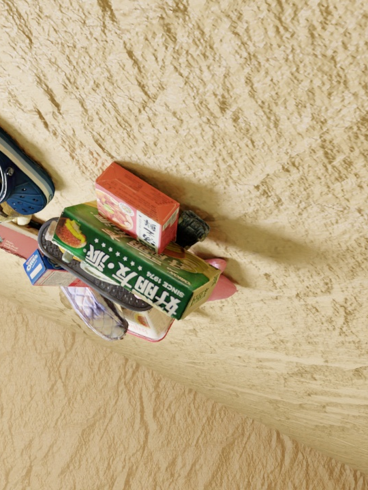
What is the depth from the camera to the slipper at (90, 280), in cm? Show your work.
Edge pixels: (44, 222), (139, 312)
Real span across the view ≈ 25.8 cm
Span in pixels = √((139 − 44)² + (312 − 222)²) = 131 px
Focal length ≈ 630 px
Depth = focal length × real span / span in pixels = 630 × 25.8 / 131 = 124.1 cm
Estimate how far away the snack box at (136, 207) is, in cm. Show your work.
Edge pixels: (95, 180), (176, 233)
Real span across the view ≈ 13.7 cm
Span in pixels = √((176 − 95)² + (233 − 180)²) = 97 px
Depth = focal length × real span / span in pixels = 630 × 13.7 / 97 = 89.0 cm
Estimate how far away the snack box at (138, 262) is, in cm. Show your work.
Edge pixels: (58, 217), (208, 298)
Real span across the view ≈ 26.0 cm
Span in pixels = √((208 − 58)² + (298 − 217)²) = 170 px
Depth = focal length × real span / span in pixels = 630 × 26.0 / 170 = 96.4 cm
